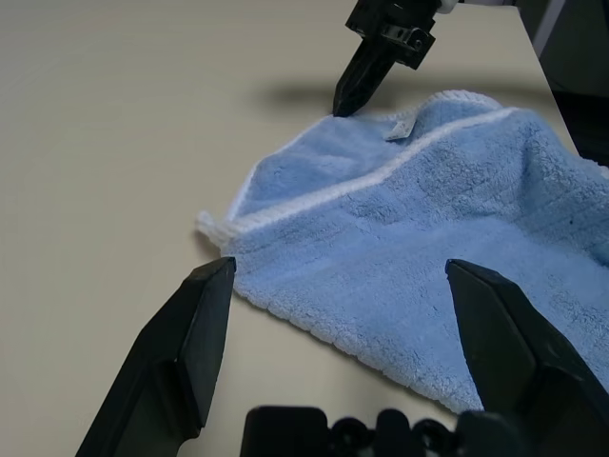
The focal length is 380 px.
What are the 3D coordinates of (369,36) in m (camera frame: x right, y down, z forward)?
(0.050, -0.150, 0.286)

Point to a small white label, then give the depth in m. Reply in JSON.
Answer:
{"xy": [402, 128], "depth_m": 0.288}

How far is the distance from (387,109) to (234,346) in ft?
0.823

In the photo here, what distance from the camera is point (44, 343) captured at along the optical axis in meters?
0.180

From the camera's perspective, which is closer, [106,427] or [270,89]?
[106,427]

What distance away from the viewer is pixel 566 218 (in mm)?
201

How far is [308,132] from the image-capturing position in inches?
11.49

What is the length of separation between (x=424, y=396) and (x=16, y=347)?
193 mm

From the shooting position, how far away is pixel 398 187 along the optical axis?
0.219m

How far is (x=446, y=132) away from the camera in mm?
214

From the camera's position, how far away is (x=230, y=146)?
0.961ft

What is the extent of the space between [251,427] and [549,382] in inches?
2.24

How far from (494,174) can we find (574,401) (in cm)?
17.2

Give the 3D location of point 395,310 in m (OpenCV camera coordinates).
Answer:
(0.045, 0.039, 0.184)

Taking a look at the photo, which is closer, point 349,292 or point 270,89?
point 349,292

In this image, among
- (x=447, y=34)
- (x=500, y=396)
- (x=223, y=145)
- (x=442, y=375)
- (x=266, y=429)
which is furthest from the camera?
(x=447, y=34)

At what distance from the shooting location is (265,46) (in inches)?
16.82

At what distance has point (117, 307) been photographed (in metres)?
0.194
